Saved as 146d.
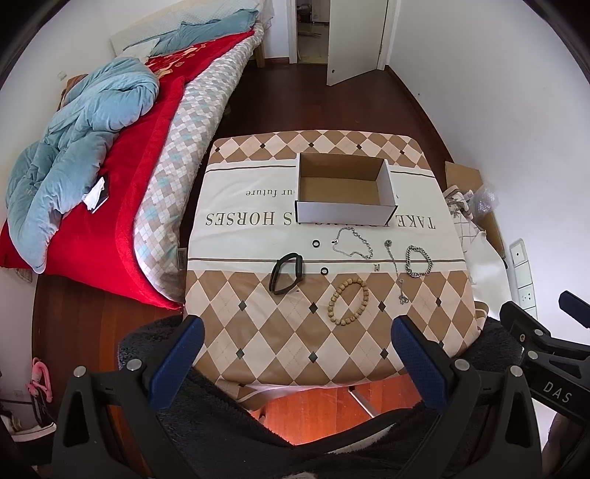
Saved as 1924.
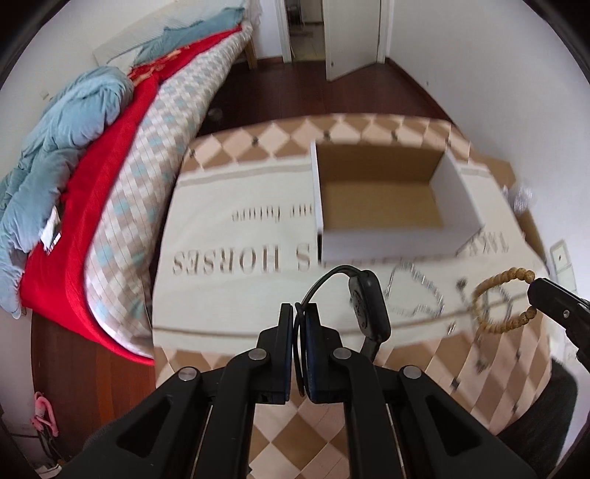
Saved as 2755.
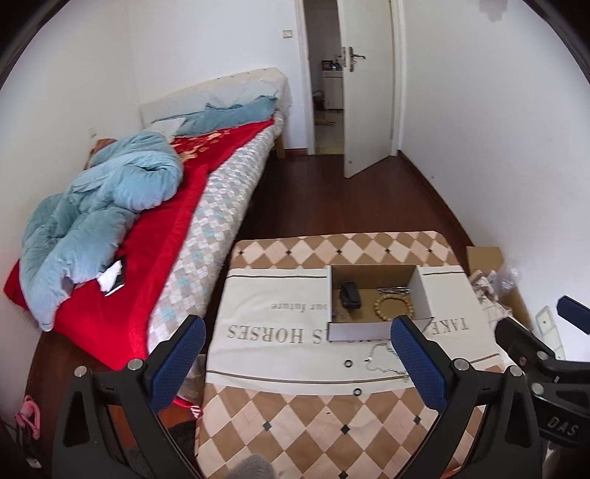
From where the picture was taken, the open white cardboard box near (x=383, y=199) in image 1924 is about 28.1cm away.
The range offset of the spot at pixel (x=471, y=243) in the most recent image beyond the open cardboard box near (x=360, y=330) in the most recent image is 67.7cm.
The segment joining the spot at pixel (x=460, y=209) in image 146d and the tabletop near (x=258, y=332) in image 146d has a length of 88.8cm.
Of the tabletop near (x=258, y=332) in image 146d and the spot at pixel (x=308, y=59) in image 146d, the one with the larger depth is the spot at pixel (x=308, y=59) in image 146d.
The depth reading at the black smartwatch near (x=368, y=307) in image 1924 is 10.4cm.
